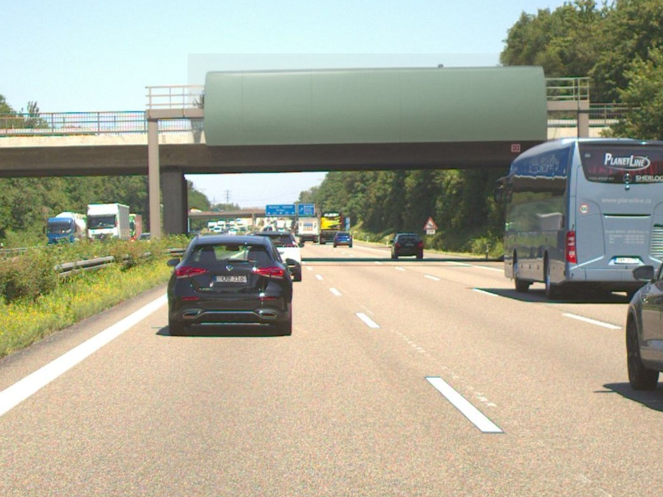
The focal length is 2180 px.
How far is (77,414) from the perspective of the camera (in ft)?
58.7

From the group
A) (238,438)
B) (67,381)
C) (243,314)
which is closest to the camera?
(238,438)

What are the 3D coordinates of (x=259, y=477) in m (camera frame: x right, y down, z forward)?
(-0.45, 1.41, 13.46)

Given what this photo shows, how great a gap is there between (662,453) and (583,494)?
249cm

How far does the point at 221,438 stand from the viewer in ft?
51.7

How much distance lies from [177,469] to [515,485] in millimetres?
2202

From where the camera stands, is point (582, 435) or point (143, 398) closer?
point (582, 435)

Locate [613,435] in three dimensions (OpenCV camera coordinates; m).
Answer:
(2.13, 1.40, 16.46)

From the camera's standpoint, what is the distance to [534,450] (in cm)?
1524

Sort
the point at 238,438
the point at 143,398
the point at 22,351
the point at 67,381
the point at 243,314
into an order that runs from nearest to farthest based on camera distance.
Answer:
the point at 238,438, the point at 143,398, the point at 67,381, the point at 22,351, the point at 243,314

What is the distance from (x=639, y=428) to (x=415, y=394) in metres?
3.55

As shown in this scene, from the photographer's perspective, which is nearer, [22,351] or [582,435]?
[582,435]

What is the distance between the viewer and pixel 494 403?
1931 centimetres

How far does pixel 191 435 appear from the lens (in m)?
16.1

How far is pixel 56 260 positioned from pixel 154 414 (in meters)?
24.6

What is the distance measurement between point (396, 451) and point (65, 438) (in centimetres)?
250

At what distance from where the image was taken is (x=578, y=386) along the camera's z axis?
21.2 meters

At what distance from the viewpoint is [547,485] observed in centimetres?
1315

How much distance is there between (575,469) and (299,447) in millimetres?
2178

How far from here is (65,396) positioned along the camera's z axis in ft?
64.2

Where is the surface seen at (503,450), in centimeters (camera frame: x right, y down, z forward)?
(120, 140, 1522)

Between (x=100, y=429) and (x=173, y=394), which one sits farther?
(x=173, y=394)

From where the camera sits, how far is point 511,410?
60.4ft
